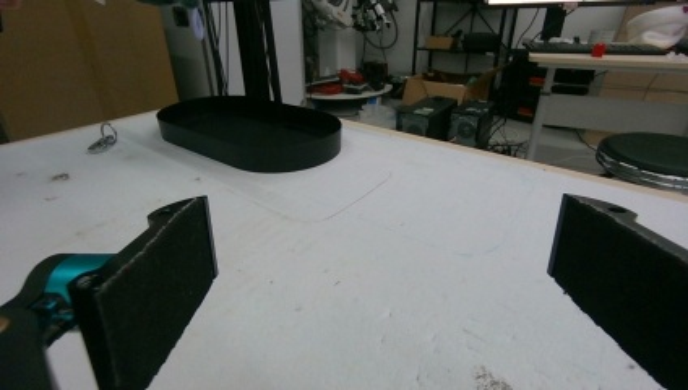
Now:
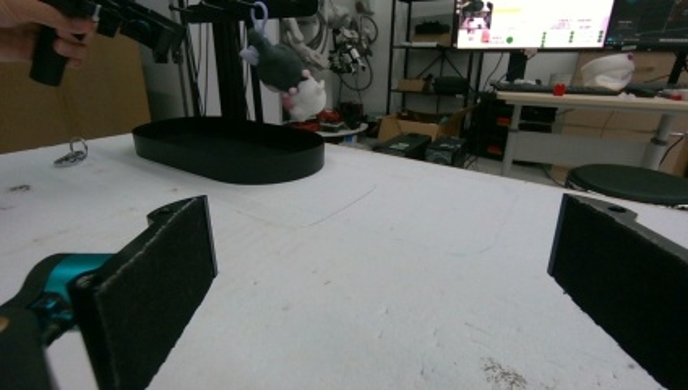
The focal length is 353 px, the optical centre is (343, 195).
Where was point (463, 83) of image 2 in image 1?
[494, 40]
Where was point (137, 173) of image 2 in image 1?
[162, 159]
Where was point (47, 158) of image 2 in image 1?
[82, 143]
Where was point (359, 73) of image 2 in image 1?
[384, 31]
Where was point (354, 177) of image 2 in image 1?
[370, 164]
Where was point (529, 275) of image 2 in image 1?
[532, 279]
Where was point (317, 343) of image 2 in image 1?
[325, 345]
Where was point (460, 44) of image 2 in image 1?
[491, 0]
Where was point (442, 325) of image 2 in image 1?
[441, 331]
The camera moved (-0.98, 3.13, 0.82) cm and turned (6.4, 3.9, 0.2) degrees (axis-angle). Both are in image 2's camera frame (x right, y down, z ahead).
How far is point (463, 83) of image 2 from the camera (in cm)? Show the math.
In image 1: (494, 40)
Lens distortion: small
Without the rotation = (494, 40) rotated by (-6.4, -3.9, -0.2) degrees = (460, 88)
Parallax in y = 88 − 83 = 5 px, too small to triangulate
Estimated depth ≈ 286.1 cm
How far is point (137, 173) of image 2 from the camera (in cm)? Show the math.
In image 1: (162, 159)
Lens distortion: small
Without the rotation = (162, 159) rotated by (-6.4, -3.9, -0.2) degrees = (131, 199)
Parallax in y = 199 − 173 = 26 px
Pixels from centre = 199 − 195 = 4 px
Depth = (focal length × move down − pixels from centre × move ahead) ÷ parallax = (353 × 3.13 − 4 × 0.82) ÷ 26 = (1104.89 − 3.28) ÷ 26 = 1101.61 ÷ 26 = 42.4 cm
